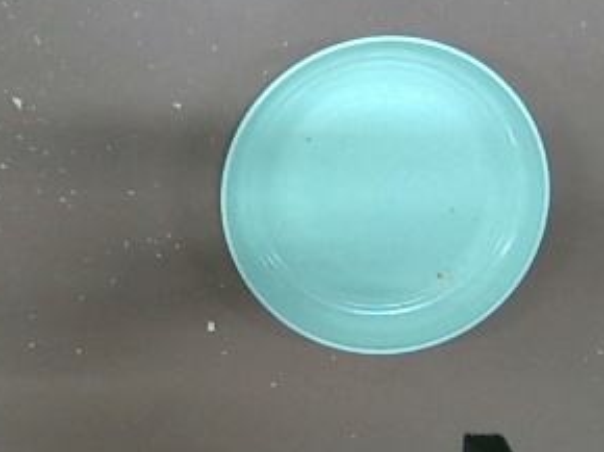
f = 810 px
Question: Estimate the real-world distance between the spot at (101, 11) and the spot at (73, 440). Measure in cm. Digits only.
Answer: 28.6

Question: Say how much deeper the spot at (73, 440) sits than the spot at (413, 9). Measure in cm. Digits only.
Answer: 7.5

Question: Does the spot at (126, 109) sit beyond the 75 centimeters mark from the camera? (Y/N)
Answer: N

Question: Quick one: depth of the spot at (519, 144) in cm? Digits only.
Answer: 49.1

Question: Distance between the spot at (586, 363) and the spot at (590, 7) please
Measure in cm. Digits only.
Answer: 23.4

